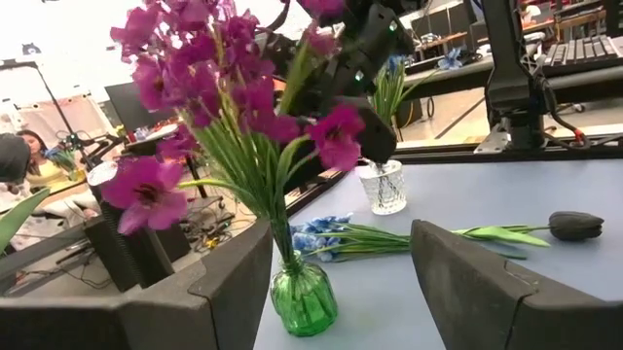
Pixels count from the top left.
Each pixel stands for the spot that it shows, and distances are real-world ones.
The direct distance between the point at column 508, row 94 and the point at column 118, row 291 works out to 2874 mm.
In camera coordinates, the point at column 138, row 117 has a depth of 3055 mm.
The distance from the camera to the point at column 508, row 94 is 526 mm.
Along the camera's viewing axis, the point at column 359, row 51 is 289 mm out.
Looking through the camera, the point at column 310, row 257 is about 464 mm away.
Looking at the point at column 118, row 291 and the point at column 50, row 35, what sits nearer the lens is the point at column 118, row 291.
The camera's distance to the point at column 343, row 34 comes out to 296 mm.
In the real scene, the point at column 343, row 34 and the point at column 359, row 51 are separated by 24 mm, point to point.
